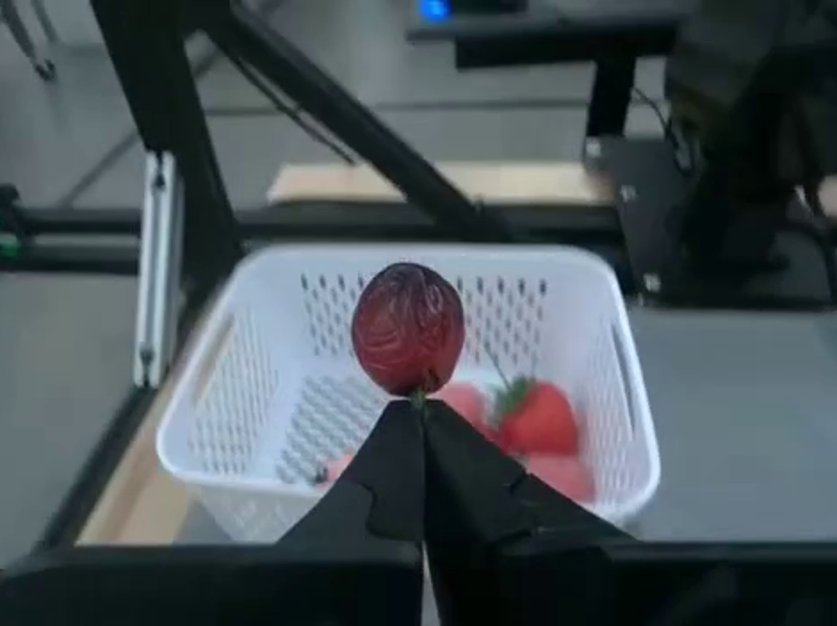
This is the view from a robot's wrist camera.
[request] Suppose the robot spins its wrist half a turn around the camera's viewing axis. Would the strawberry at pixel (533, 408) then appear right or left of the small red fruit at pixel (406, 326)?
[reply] left
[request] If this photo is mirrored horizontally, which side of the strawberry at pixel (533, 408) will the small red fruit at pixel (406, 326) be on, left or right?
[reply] right
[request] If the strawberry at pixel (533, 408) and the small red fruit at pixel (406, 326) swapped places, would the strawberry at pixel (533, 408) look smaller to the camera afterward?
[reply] no
